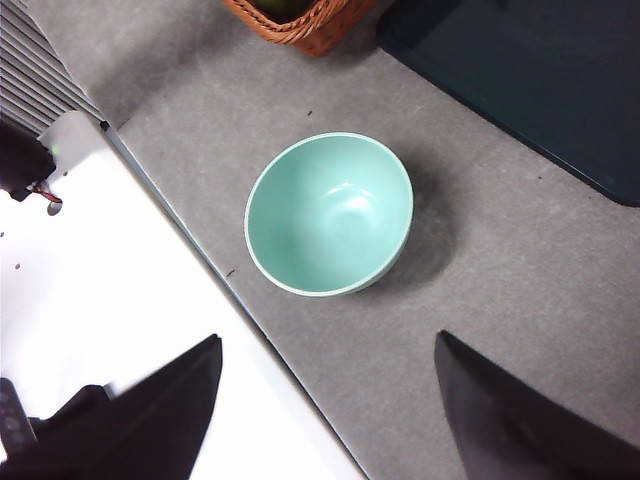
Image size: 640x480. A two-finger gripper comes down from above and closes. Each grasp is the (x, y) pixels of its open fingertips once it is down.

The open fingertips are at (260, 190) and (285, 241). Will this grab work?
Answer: No

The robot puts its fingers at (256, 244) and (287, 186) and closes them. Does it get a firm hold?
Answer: No

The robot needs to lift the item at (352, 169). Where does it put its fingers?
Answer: [[340, 225], [369, 135]]

